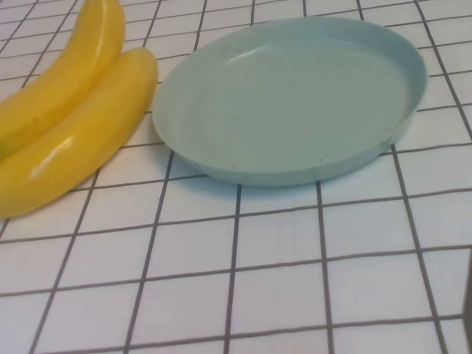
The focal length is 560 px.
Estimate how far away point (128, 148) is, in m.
0.389
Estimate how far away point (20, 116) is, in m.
0.369
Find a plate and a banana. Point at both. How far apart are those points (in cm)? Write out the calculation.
Plate: at (286, 102), depth: about 40.2 cm
Banana: at (67, 153), depth: about 34.5 cm
Gap across the image: about 13.7 cm
Depth gap = 40.2 - 34.5 = 5.7 cm
Distance = sqrt(gap across the image^2 + depth gap^2) = sqrt(13.7^2 + 5.7^2) = 14.8 cm
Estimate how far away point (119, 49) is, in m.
0.428
